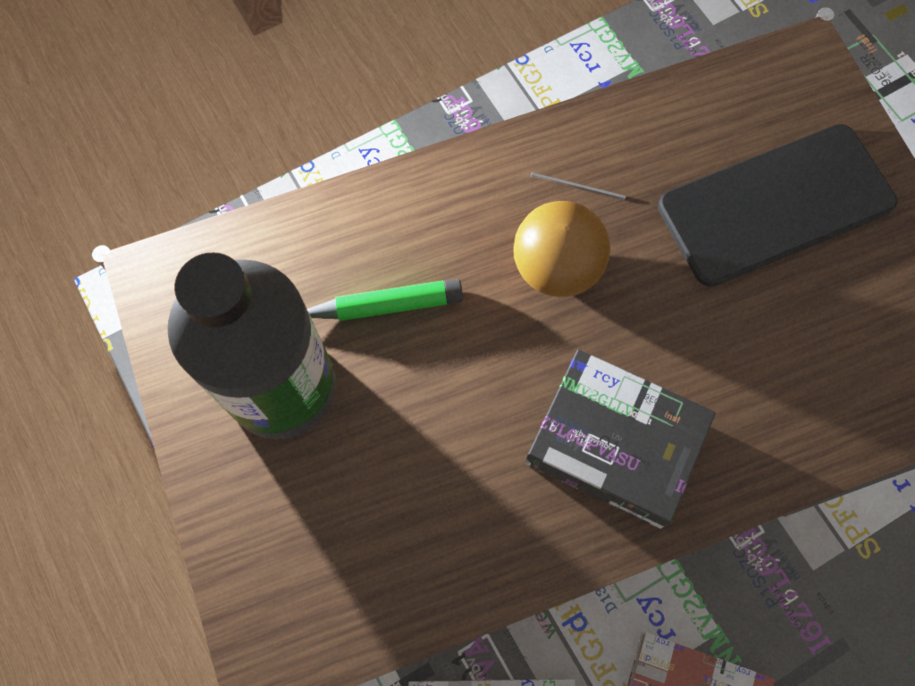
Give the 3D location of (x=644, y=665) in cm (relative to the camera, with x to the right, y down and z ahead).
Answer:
(19.1, 32.9, 90.1)

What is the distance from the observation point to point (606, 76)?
1151 millimetres

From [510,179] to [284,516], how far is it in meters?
0.253

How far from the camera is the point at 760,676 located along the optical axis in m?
0.897

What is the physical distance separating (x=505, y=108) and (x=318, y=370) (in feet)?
2.466

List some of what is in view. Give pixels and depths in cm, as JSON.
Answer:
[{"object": "ball", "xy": [561, 248], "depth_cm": 49.5}]

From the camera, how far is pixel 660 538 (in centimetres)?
49.8

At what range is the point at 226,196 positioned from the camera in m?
1.844

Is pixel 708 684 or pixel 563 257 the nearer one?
pixel 563 257

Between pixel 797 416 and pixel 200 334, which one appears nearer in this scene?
pixel 200 334

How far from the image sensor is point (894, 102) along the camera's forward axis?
44.82 inches

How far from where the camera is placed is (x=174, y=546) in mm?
1618

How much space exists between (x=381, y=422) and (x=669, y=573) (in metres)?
0.551

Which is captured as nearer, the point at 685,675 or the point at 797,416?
the point at 797,416

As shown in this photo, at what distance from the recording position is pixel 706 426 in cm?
49.0

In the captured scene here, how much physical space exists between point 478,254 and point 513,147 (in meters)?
0.079

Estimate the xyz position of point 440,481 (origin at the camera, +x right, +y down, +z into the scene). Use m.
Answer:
(-0.010, 0.080, 0.508)

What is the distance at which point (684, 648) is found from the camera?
0.906m
